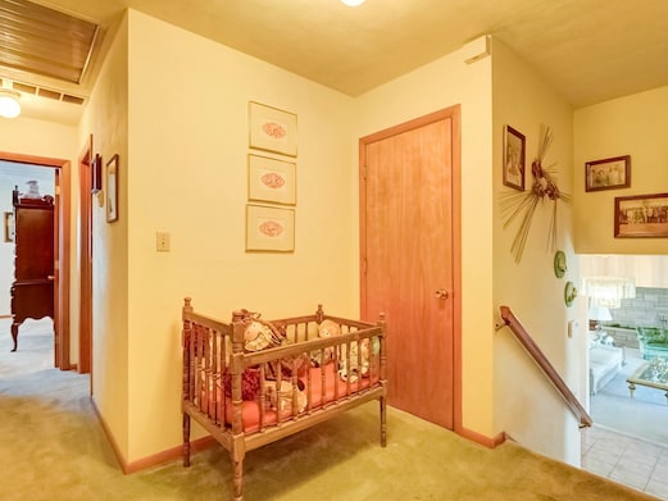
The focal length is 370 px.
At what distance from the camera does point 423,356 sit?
2.57 meters

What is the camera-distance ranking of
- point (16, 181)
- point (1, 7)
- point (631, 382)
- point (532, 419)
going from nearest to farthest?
point (1, 7)
point (532, 419)
point (631, 382)
point (16, 181)

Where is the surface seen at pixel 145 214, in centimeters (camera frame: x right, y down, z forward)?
(-102, -19, 205)

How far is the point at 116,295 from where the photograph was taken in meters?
2.20

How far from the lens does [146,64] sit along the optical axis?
2064 millimetres

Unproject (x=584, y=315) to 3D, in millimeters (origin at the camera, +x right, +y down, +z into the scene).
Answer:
(2610, 682, 3726)

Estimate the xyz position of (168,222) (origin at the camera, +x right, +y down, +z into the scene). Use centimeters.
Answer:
(-93, -16, 212)

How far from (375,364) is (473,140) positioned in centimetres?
152

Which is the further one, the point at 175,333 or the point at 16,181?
the point at 16,181

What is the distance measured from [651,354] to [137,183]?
8.30 meters

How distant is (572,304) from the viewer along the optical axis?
3.36 metres

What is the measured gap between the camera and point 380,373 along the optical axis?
2.24 m

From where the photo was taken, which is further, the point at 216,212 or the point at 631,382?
the point at 631,382

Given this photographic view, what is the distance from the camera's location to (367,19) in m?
2.09

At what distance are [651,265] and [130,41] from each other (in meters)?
5.41

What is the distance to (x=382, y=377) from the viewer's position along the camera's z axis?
224 cm

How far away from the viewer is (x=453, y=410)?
238 cm

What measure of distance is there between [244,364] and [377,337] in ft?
2.94

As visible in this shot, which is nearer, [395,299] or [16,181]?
[395,299]

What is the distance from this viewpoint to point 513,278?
8.01 feet

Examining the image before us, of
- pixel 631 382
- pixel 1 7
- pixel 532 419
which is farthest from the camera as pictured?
pixel 631 382

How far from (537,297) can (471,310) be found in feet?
2.72

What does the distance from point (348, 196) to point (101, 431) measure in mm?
2369
